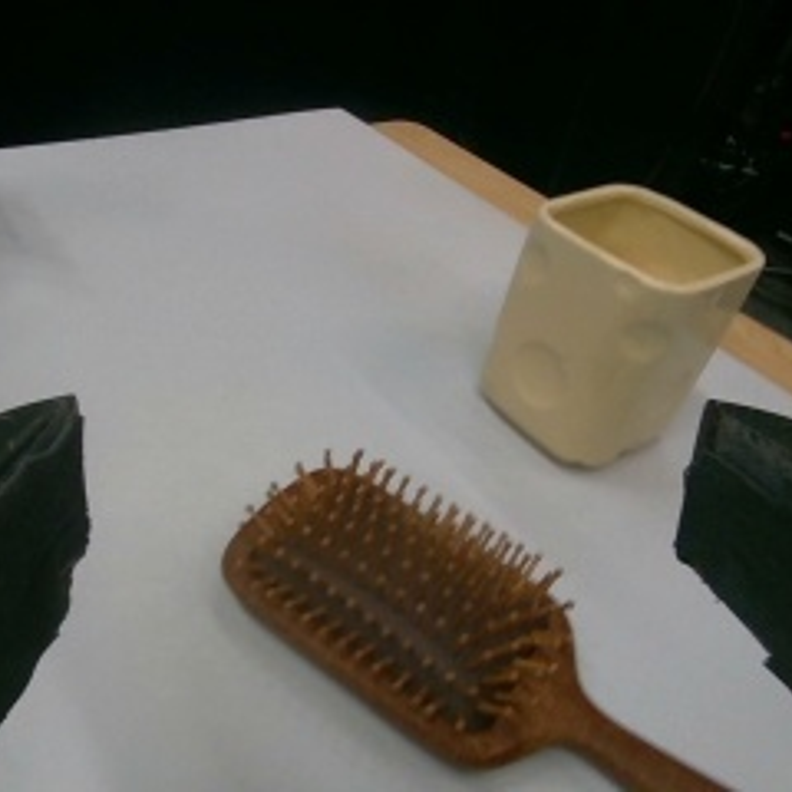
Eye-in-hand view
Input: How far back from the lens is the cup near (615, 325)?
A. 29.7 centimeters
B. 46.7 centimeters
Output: A
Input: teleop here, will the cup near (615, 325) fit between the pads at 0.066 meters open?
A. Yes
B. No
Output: B
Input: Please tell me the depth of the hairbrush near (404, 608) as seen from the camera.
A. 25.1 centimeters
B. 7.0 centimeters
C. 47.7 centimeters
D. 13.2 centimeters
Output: A
